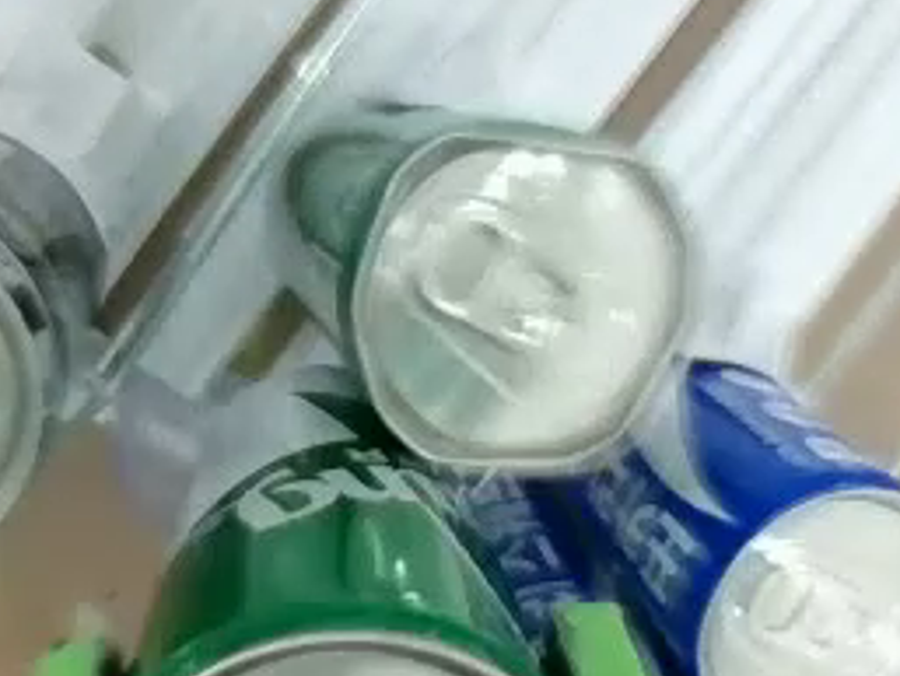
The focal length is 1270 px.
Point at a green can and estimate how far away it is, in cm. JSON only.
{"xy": [492, 267], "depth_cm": 17.4}
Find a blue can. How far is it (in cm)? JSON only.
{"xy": [786, 569], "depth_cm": 20.2}
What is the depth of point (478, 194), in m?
0.171
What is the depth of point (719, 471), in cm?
22.0
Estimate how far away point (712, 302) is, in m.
0.330
